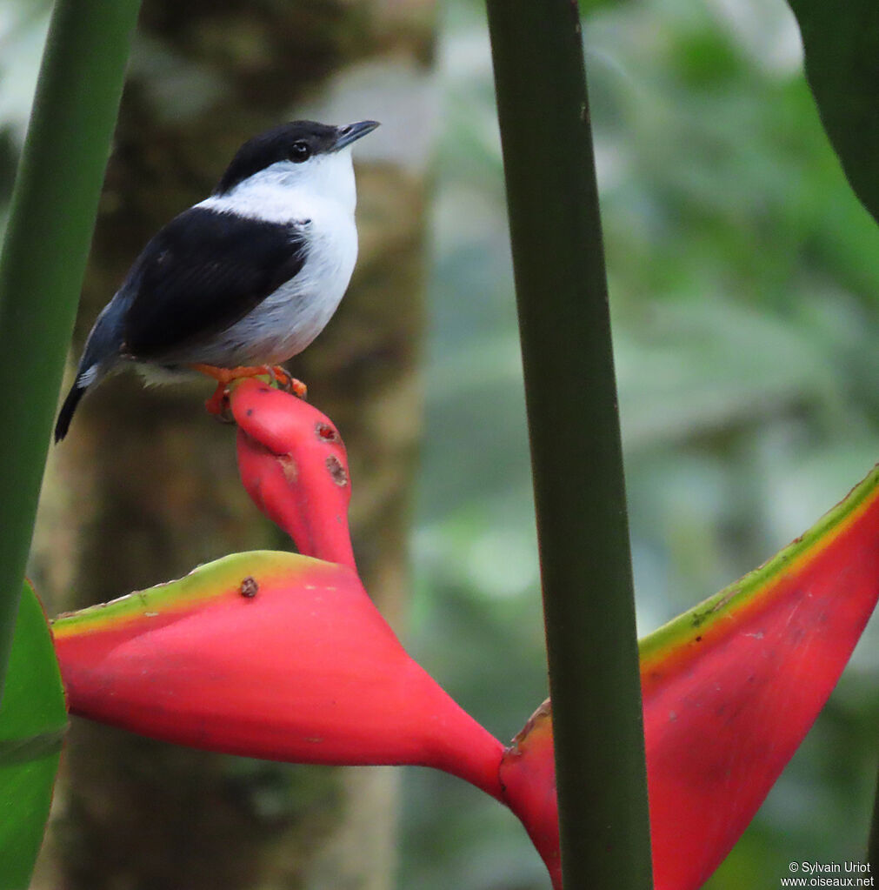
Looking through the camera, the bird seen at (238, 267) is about 404 mm away.
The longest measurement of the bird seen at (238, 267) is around 98 mm.
